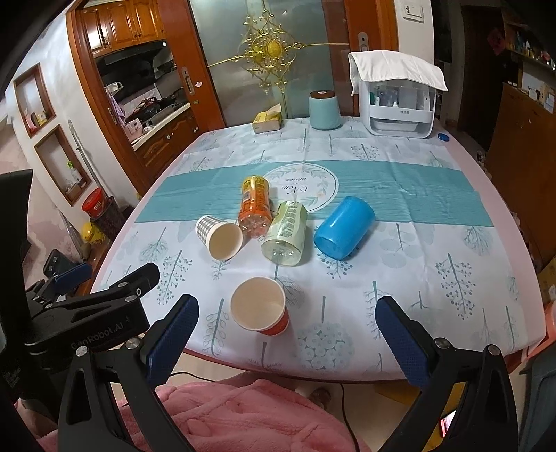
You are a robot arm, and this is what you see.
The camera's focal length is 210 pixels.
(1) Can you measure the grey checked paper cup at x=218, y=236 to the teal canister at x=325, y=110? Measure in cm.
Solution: 63.3 cm or so.
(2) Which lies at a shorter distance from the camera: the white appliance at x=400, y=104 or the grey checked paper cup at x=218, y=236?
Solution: Closer: the grey checked paper cup
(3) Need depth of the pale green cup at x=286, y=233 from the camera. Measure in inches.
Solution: About 14.4 in.
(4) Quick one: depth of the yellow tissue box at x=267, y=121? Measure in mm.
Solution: I'd say 801 mm.
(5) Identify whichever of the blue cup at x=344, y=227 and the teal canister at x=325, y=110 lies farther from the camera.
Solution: That's the teal canister.
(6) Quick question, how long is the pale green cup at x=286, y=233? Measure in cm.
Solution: Maybe 12.8 cm.
